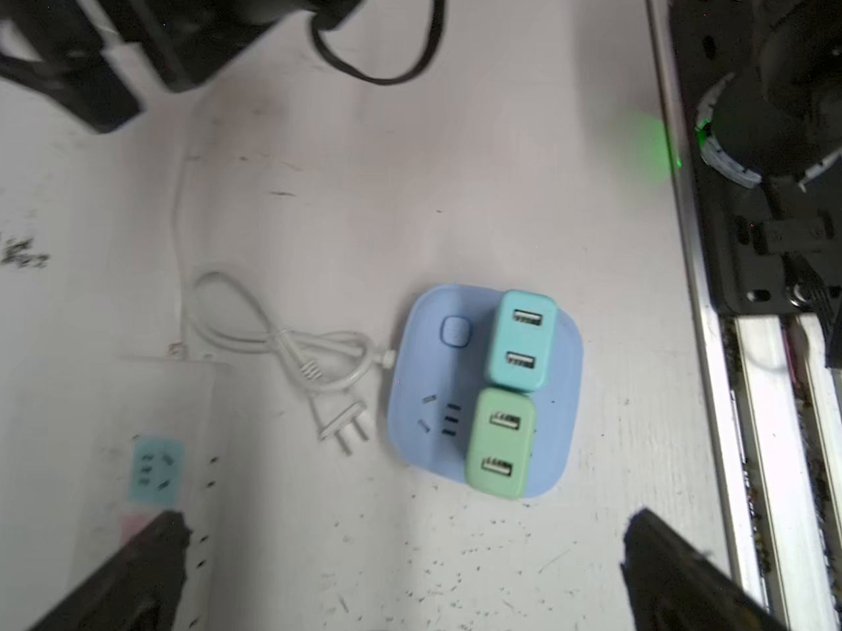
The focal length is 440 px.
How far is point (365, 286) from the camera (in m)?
0.295
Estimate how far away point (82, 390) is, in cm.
32.3
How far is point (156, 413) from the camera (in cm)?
27.4
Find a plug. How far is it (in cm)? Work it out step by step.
Position in the image: (518, 365)
Endpoints: (513, 389), (531, 293)
Apparent size = √((531 − 513)² + (389 − 293)²) = 98 px
Actual size ≈ 4.1 cm
Depth = focal length × actual size / apparent size = 440 × 4.1 / 98 = 18.4 cm
